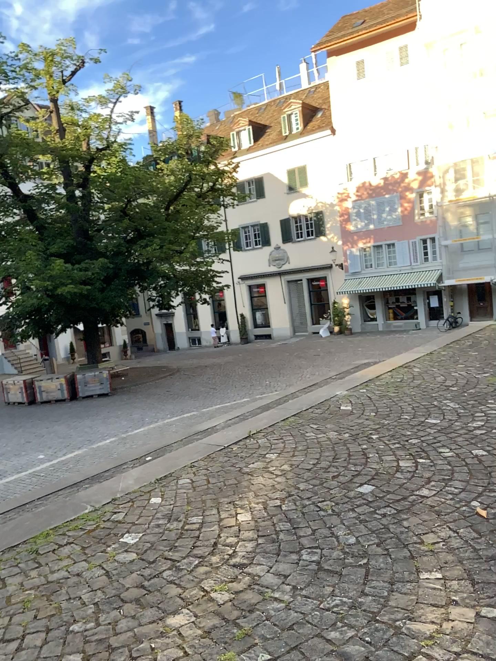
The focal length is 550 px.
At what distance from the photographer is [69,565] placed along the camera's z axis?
2756 mm

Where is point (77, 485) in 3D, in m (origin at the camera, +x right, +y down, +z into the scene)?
(-1.13, 1.09, 3.70)

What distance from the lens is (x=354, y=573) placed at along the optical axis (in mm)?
2438

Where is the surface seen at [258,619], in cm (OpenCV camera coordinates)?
(5, 118, 220)

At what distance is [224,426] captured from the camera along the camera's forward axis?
4961 millimetres

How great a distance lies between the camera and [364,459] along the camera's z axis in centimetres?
385

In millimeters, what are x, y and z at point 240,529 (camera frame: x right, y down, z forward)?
(-35, 1108, 2971)

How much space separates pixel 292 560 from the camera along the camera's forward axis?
2.60 meters

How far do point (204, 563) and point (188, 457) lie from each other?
162 cm

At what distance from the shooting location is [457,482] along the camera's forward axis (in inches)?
129

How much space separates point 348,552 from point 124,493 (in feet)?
5.45

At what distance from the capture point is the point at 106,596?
2.45 metres

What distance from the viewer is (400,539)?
2.69m

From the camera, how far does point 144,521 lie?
319cm

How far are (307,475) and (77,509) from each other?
4.86ft
